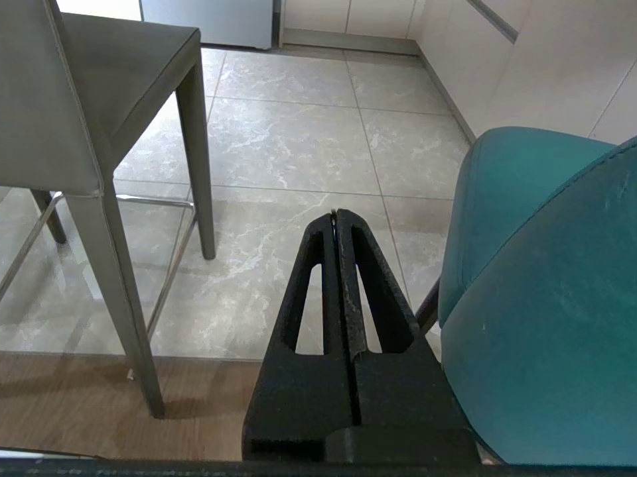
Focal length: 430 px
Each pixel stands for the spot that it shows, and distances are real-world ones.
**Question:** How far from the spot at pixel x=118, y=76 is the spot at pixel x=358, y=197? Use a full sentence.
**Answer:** The distance separating the spot at pixel x=358, y=197 and the spot at pixel x=118, y=76 is roughly 90.3 cm.

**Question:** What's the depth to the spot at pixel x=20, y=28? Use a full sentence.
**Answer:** Relative to the camera, the spot at pixel x=20, y=28 sits at a depth of 31.5 cm.

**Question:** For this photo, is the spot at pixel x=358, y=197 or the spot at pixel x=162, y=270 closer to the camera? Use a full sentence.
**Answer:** Weighing the spot at pixel x=358, y=197 against the spot at pixel x=162, y=270 for camera distance, the nearer is the spot at pixel x=162, y=270.

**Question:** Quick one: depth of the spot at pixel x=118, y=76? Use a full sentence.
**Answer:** The distance between the lens and the spot at pixel x=118, y=76 is 52.8 cm.

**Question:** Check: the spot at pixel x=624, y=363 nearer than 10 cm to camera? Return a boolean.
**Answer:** False

